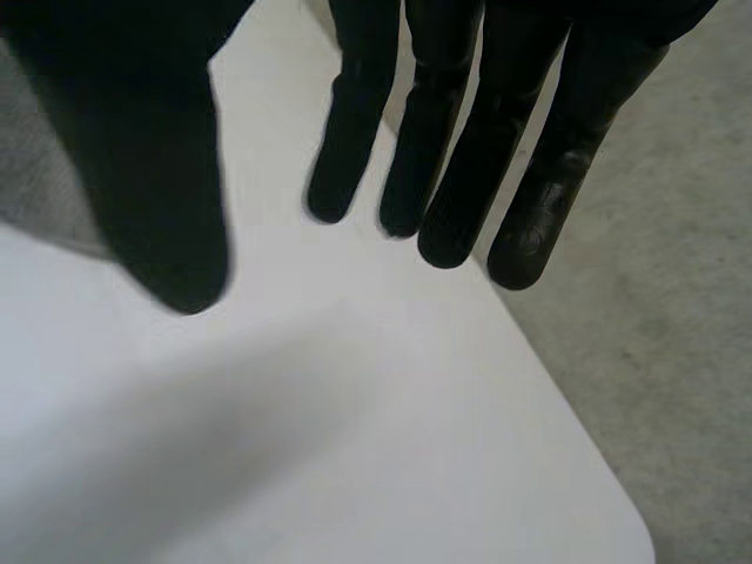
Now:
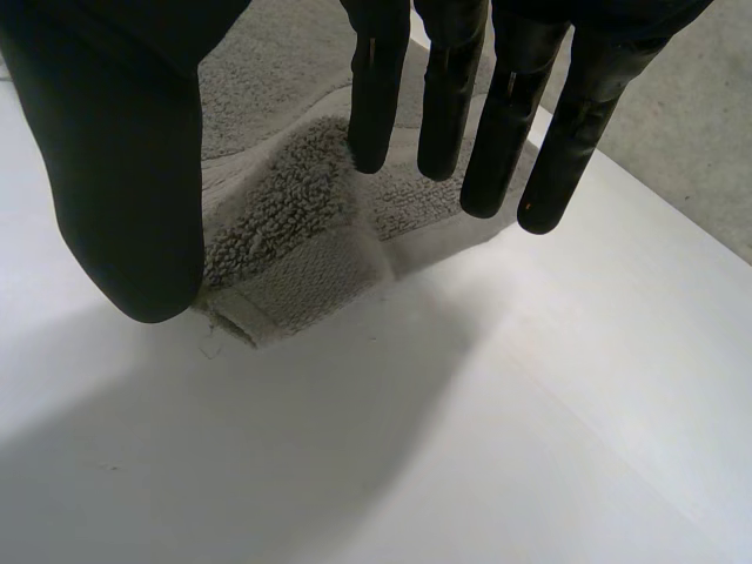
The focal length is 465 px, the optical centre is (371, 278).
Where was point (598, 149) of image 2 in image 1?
[505, 307]
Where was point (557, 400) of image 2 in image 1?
out of view
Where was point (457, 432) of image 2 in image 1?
out of view
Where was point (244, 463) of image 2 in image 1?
out of view
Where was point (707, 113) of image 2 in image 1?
[593, 312]
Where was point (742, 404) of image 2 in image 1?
out of view
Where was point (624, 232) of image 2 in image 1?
[459, 423]
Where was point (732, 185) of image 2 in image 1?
[598, 377]
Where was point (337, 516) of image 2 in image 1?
out of view
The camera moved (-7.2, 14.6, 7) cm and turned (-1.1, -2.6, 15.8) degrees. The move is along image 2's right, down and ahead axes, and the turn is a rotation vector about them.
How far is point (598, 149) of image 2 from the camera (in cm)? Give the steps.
In image 1: (505, 307)
Lens distortion: small
With the camera's turn undone = (505, 307) rotated by (1.1, 2.6, -15.8) degrees = (530, 257)
Disparity in y = 257 − 149 = 108 px
Pixels from centre = 257 − 278 = -21 px
Depth = (focal length × move down − pixels from centre × move ahead) ÷ disparity = (465 × 14.6 − (-21) × 7) ÷ 108 = (6789 − (-147)) ÷ 108 = 6936 ÷ 108 = 64.2 cm
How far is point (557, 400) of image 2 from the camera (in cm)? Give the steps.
In image 1: out of view, so can't triangulate
Estimated depth ≈ 18.4 cm
